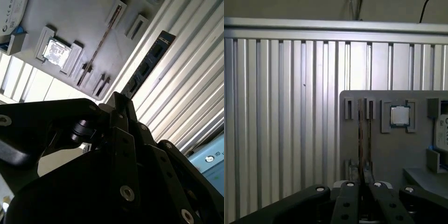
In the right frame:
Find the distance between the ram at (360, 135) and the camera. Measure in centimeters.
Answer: That's 32.8 cm.
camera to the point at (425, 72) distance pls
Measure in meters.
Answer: Roughly 0.329 m from the viewpoint.
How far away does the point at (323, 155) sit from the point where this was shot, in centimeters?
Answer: 33.8 cm from the camera.
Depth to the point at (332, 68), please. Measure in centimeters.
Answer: I'd estimate 33.3 cm.
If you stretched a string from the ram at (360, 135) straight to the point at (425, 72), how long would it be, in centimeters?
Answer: approx 16.6 cm
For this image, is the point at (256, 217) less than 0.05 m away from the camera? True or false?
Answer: false
